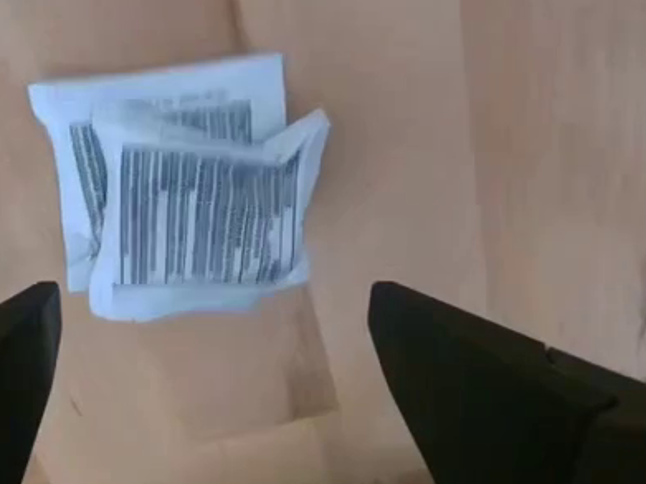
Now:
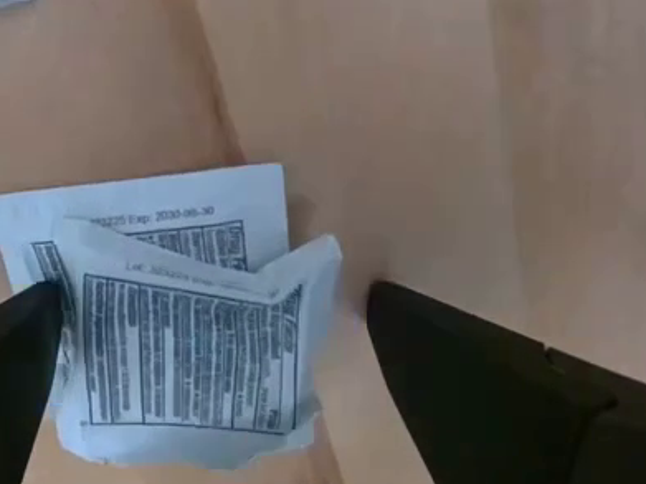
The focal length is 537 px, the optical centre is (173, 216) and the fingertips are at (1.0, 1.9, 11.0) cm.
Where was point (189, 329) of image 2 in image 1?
[210, 192]
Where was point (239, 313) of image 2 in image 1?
[251, 176]
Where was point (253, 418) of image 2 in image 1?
[258, 269]
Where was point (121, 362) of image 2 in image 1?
[151, 226]
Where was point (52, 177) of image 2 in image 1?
[90, 67]
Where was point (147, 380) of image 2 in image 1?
[172, 241]
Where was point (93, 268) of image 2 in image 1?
[130, 141]
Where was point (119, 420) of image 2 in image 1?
[146, 280]
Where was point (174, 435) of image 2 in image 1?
[190, 290]
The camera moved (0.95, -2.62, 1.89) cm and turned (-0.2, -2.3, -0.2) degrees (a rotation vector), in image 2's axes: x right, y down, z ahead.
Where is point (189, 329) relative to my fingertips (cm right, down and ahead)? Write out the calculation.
Same point in image 1: (210, 192)
Lens distortion: small
Without the rotation = (210, 192) rotated by (0.2, 2.3, 0.2) degrees = (232, 190)
Disparity in y = 190 − 329 = -139 px
Pixels from centre = 190 − 216 = -26 px
Depth = (focal length × move down − pixels from centre × move ahead) ÷ disparity = (537 × (-2.62) − (-26) × 1.89) ÷ (-139) = (-1406.94 − (-49.14)) ÷ (-139) = -1357.8 ÷ (-139) = 9.8 cm
Right of the camera = (x − centre x) × depth ÷ focal length = (189 − 173) × 9.8 ÷ 537 = 0.3 cm
Down from the camera = (y − centre y) × depth ÷ focal length = (329 − 216) × 9.8 ÷ 537 = 2.1 cm
From the fingertips = (right, down, depth) − fingertips = (0.3, 2.1, 9.8) − (1.0, 1.9, 11.0) = (-0.7, 0.2, -1.2) cm
Is that point where the fingertips would close? yes
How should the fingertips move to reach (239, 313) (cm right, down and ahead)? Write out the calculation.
Same point in image 1: (251, 176)
Lens distortion: small
Without the rotation = (251, 176) rotated by (0.2, 2.3, 0.2) degrees = (273, 174)
Disparity in y = 174 − 313 = -139 px
Pixels from centre = 174 − 216 = -42 px
Depth = (focal length × move down − pixels from centre × move ahead) ÷ disparity = (537 × (-2.62) − (-42) × 1.89) ÷ (-139) = (-1406.94 − (-79.38)) ÷ (-139) = -1327.56 ÷ (-139) = 9.6 cm
Right of the camera = (x − centre x) × depth ÷ focal length = (239 − 173) × 9.6 ÷ 537 = 1.2 cm
Down from the camera = (y − centre y) × depth ÷ focal length = (313 − 216) × 9.6 ÷ 537 = 1.7 cm
From the fingertips = (right, down, depth) − fingertips = (1.2, 1.7, 9.6) − (1.0, 1.9, 11.0) = (0.2, -0.2, -1.4) cm
Is that point where the fingertips would close? yes
